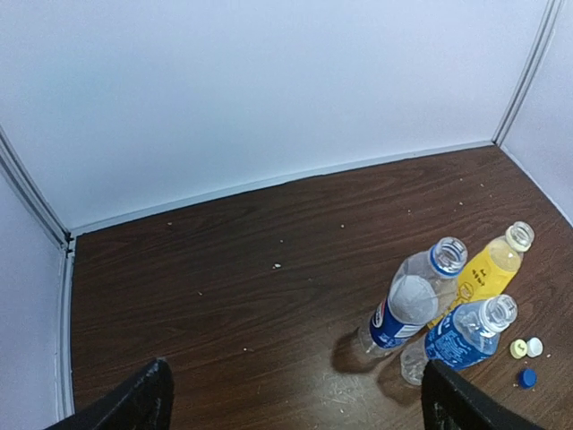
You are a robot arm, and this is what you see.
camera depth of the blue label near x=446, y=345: 25.2 centimetres
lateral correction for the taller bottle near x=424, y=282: Right
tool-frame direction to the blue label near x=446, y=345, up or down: Down
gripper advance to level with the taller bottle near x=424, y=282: 13.2 centimetres
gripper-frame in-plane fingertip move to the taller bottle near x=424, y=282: 10.7 centimetres right, 5.5 centimetres down
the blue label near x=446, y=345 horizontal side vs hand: Right
